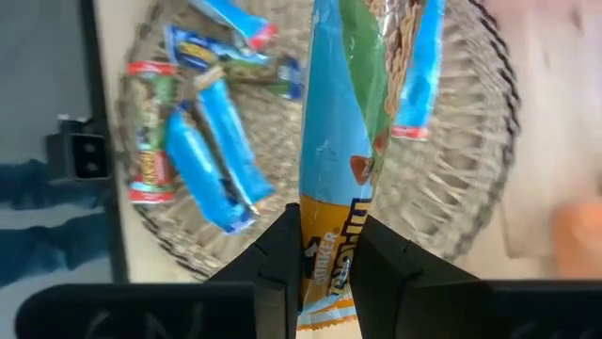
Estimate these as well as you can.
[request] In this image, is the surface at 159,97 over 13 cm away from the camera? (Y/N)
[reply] Y
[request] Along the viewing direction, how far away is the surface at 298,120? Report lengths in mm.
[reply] That's 283 mm.
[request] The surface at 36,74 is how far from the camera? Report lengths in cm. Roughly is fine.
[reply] It's 33 cm away.
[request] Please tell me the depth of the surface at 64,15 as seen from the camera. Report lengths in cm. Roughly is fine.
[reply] The camera is 33 cm from the surface at 64,15.
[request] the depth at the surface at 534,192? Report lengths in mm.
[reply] Looks like 261 mm.
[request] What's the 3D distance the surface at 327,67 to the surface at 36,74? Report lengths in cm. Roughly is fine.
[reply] About 40 cm, straight-line.
